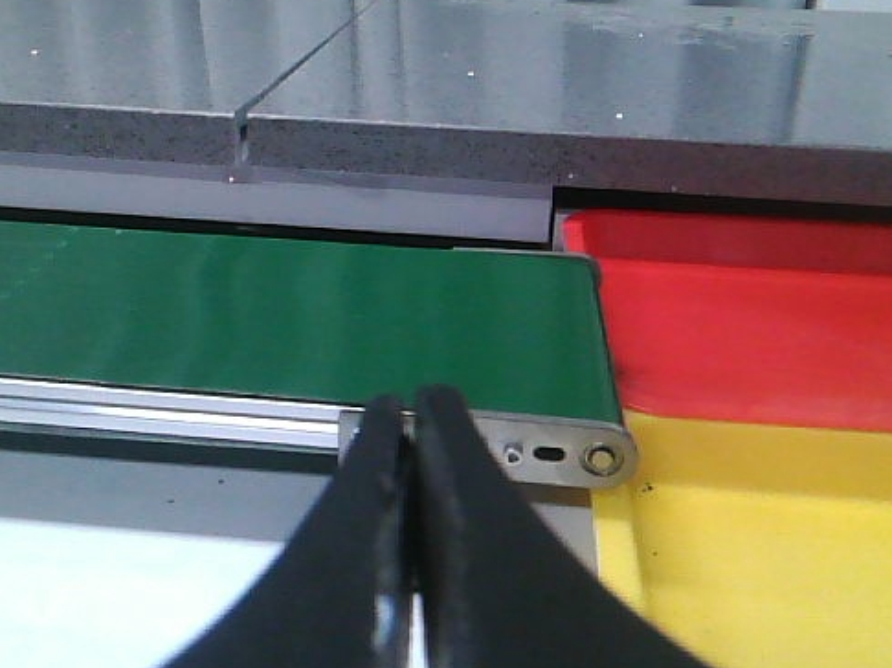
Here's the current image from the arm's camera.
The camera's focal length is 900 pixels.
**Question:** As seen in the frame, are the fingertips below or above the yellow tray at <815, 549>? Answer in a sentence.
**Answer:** In the frame, the fingertips are above the yellow tray at <815, 549>.

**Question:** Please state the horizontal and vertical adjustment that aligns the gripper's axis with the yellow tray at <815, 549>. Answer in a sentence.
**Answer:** Lining the jaws up with the yellow tray at <815, 549> requires a translation of 0.165 m to the right and 0.189 m down.

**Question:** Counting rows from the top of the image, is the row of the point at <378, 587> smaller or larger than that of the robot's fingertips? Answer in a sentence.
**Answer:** The row number is larger for the point at <378, 587>.

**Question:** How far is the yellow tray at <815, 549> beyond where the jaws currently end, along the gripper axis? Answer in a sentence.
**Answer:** Only counting the approach direction, the yellow tray at <815, 549> is forward of the fingertip plane by 0.206 m.

